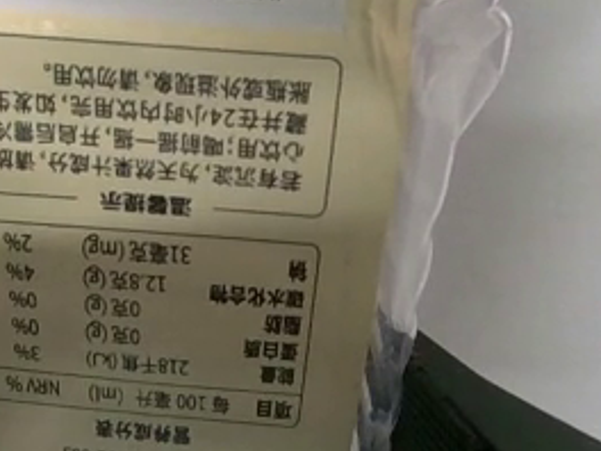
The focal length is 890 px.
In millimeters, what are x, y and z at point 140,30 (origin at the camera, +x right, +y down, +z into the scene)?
(-16, -19, 86)

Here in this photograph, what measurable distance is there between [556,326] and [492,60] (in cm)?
6.0

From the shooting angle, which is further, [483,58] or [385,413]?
[483,58]

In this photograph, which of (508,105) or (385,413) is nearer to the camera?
(385,413)

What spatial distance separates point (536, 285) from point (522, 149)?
3.1cm

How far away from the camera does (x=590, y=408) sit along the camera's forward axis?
203mm

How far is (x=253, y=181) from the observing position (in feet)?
0.31

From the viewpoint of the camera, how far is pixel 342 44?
0.288 feet

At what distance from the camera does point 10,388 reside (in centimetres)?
10.7

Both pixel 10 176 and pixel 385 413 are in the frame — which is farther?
pixel 385 413

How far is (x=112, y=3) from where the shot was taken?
0.09 meters

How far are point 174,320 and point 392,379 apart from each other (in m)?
0.04

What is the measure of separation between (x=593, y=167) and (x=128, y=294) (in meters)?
0.11

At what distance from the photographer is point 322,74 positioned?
89 mm

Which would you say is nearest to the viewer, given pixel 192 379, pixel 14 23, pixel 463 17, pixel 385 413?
pixel 14 23

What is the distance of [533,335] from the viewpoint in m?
0.20

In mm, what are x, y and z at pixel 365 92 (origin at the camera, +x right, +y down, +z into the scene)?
(6, -13, 90)

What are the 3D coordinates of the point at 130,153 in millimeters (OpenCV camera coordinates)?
(-18, -8, 92)

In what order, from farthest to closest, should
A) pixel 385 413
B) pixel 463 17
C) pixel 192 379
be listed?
pixel 463 17 > pixel 385 413 > pixel 192 379

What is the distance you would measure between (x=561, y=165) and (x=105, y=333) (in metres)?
0.11

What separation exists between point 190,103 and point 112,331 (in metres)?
0.03

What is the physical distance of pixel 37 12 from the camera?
85 millimetres

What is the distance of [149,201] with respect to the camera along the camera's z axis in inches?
3.73
